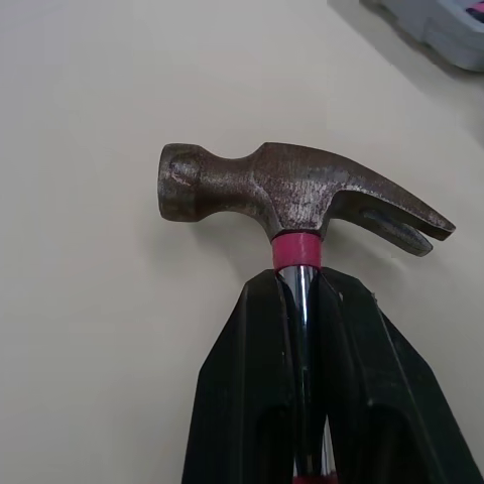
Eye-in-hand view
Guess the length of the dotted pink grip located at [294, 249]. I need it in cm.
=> 1.1 centimetres
